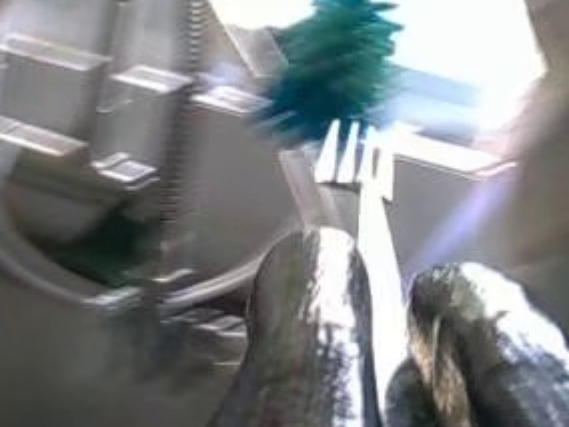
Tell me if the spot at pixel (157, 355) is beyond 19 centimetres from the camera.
Yep

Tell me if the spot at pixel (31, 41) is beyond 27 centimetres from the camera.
Yep

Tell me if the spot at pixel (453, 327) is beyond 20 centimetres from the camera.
Nope

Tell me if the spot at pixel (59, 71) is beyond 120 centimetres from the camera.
Nope

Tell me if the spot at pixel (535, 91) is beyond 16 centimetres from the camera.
Yep

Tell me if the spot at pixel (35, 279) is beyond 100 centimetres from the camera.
Nope

